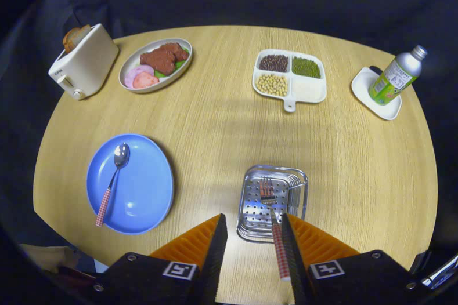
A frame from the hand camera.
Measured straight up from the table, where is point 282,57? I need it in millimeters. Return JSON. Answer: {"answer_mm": 16}
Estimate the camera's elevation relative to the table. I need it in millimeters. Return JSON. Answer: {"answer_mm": 305}
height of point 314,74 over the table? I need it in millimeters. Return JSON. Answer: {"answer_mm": 17}
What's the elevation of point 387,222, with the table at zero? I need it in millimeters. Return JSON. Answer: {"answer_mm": 0}
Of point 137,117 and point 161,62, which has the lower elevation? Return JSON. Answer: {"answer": "point 137,117"}
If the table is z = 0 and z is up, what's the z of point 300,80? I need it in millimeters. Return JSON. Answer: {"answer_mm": 18}
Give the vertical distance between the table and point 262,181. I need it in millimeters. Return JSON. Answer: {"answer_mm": 18}
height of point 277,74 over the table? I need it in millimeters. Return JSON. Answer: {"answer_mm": 17}
